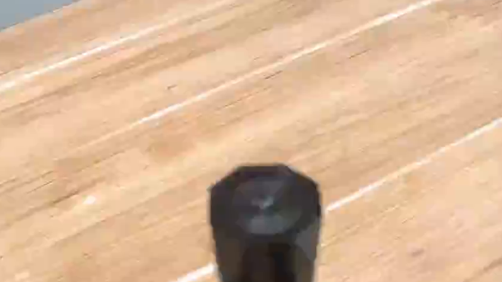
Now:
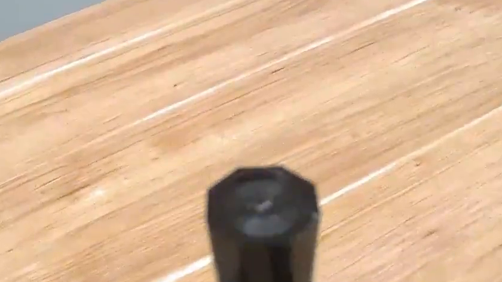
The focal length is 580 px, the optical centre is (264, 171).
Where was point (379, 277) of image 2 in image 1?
out of view
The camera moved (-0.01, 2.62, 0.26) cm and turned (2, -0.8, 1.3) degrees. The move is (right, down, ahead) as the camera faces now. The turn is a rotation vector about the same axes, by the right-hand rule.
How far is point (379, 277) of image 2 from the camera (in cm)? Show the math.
Match in image 1: out of view, so can't triangulate
Depth: about 37.6 cm
